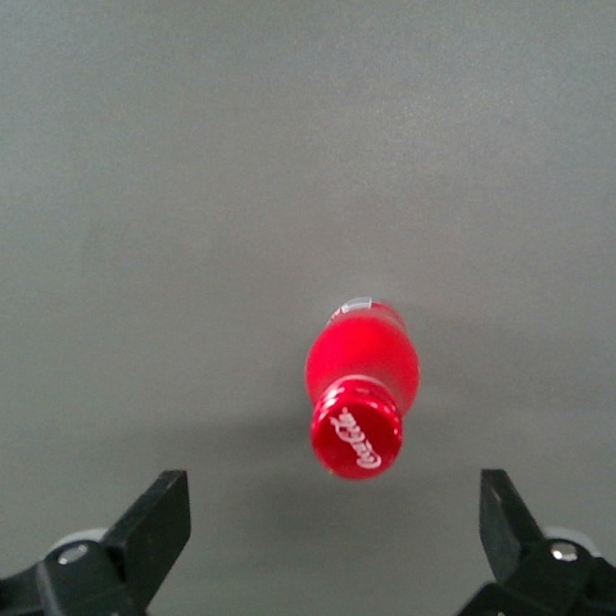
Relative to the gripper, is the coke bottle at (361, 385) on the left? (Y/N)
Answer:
N
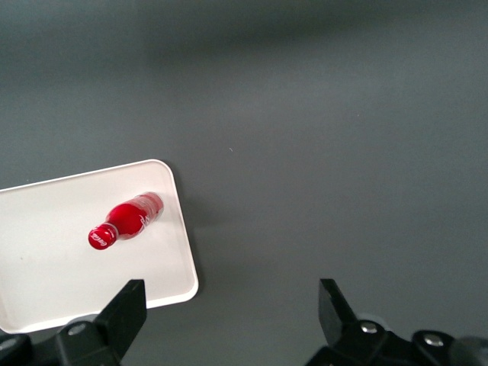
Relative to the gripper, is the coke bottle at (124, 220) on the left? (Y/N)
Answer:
Y
